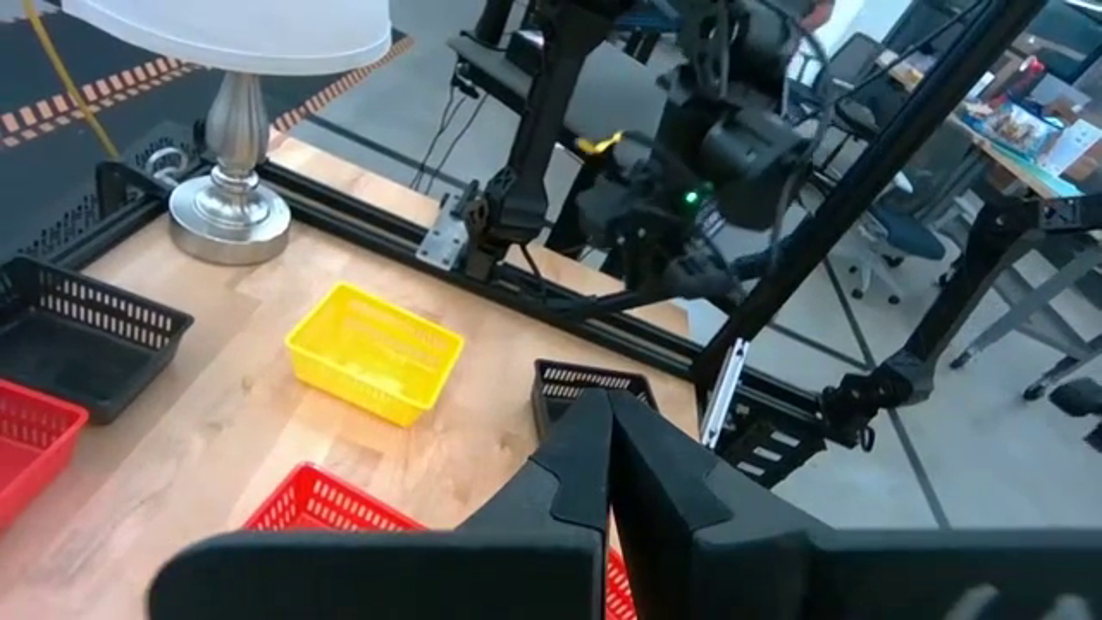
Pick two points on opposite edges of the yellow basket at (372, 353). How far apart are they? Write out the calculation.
Real size ≈ 11.4 cm
Edge pixels: (348, 400), (392, 305)
Size in pixels = √((392 - 348)² + (400 - 305)²) = 105 px
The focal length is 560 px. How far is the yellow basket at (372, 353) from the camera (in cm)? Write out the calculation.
Distance = focal length · real size / size in pixels = 560 · 11.4 / 105 = 60.8 cm
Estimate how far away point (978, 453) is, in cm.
272.5
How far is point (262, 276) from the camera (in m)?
0.635
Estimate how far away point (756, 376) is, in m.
0.862
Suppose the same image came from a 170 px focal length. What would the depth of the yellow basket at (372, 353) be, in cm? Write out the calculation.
Distance = focal length · real size / size in pixels = 170 · 11.4 / 105 = 18.5 cm
